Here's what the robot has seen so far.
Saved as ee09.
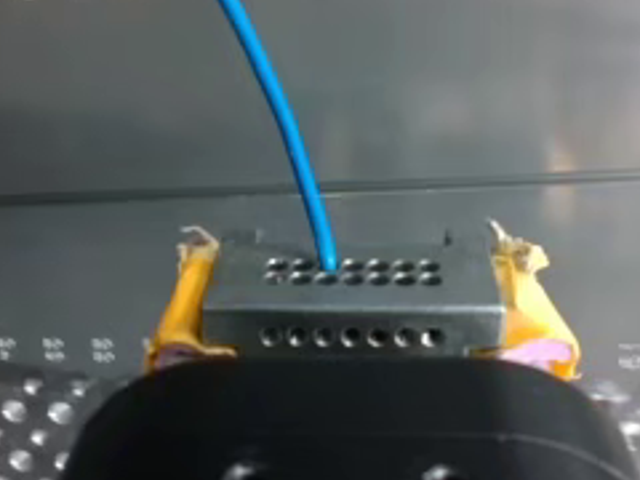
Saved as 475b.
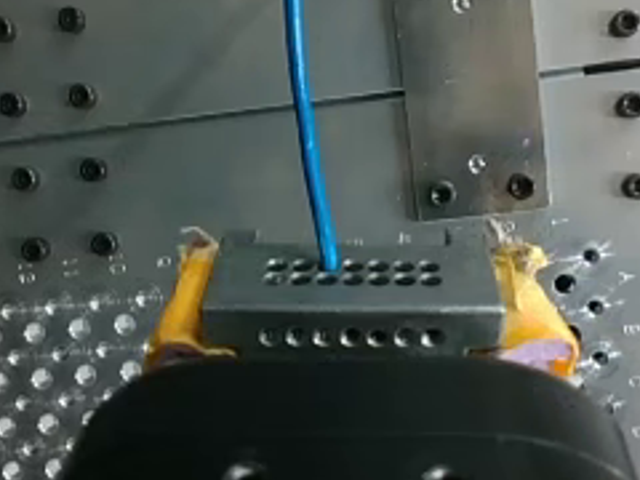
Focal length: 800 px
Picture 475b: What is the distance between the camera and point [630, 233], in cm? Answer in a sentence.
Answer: I'd estimate 31.3 cm.
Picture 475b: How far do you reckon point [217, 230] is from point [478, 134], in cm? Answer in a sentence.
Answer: I'd say 11.2 cm.
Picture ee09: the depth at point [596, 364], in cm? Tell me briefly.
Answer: 24.2 cm.
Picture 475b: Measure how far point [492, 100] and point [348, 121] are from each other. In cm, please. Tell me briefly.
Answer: Around 5.8 cm, point to point.
